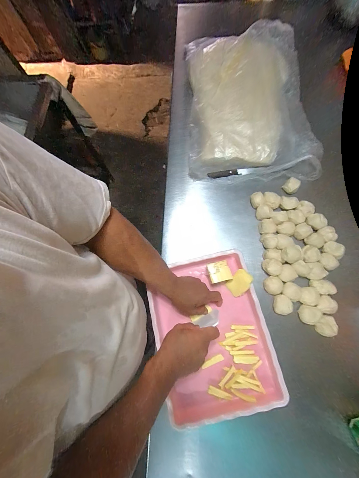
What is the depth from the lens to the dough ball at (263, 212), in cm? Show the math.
Edges: (255, 211), (273, 211)
Physical size across the line of sight ≈ 5.1 cm
Size in the image = 273 - 255 = 18 px
Focal length ≈ 190 px
Depth = focal length · physical size / size in the image = 190 · 5.1 / 18 = 53.8 cm
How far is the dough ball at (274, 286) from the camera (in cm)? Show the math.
Edges: (263, 285), (283, 285)
Physical size across the line of sight ≈ 5.5 cm
Size in the image = 283 - 263 = 20 px
Depth = focal length · physical size / size in the image = 190 · 5.5 / 20 = 52.2 cm
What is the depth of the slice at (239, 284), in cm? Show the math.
Edges: (248, 273), (231, 293)
Physical size across the line of sight ≈ 7.1 cm
Size in the image = √((248 - 231)² + (293 - 273)²) = 26 px
Depth = focal length · physical size / size in the image = 190 · 7.1 / 26 = 51.9 cm
